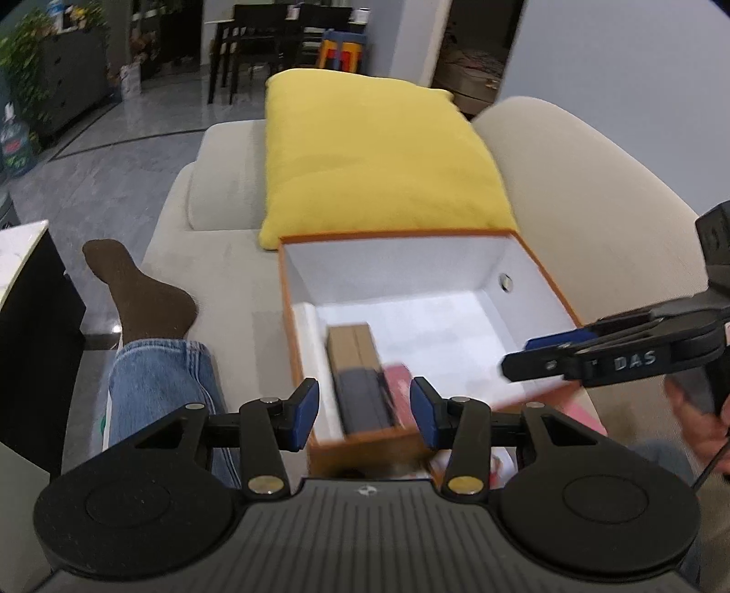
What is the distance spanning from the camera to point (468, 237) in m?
0.396

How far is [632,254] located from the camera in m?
0.381

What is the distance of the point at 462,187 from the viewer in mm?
519

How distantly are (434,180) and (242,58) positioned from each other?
2758 millimetres

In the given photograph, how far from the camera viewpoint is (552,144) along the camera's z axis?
0.527m

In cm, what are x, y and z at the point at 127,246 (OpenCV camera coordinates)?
(-91.1, -23.1, 104.1)

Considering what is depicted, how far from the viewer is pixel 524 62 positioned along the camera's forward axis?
0.789m

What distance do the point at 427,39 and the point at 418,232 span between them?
74.00 inches

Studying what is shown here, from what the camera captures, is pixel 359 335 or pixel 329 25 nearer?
pixel 359 335

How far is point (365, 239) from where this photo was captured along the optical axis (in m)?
0.366

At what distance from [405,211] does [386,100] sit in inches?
9.35

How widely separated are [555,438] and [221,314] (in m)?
0.411

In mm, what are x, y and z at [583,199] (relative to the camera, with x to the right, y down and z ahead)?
(360, -180, 462)

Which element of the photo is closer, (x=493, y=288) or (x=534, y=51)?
(x=493, y=288)

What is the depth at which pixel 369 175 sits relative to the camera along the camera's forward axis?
0.483 m

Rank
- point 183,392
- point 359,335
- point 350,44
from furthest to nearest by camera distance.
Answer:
point 350,44 → point 359,335 → point 183,392

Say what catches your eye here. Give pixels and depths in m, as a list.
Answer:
- yellow cushion (379,160): 0.492 m
- brown sock (137,297): 0.354 m
- brown cardboard box (354,345): 0.326 m
- orange box (539,272): 0.366 m

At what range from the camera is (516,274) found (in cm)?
41.0
